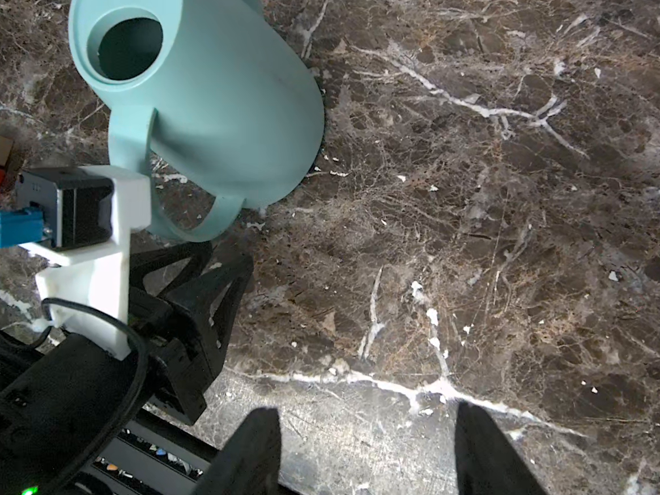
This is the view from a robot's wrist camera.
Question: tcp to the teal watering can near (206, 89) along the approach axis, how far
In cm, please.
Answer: 17.4 cm

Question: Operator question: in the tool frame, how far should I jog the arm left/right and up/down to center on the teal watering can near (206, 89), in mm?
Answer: 97 mm left, 42 mm up

